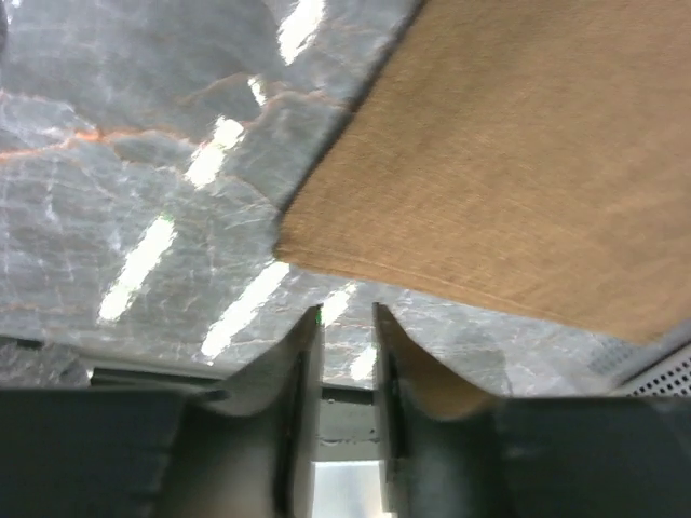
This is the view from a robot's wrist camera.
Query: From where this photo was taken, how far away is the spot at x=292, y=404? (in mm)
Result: ~81 mm.
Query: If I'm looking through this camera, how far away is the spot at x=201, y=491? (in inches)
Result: ~1.7 in.
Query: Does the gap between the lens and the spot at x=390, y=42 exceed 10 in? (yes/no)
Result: No.
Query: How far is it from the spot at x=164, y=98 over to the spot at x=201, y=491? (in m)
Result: ~0.135 m.
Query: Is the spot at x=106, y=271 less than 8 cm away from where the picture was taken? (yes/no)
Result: No.
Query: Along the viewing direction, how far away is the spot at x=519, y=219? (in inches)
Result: ~9.8 in.
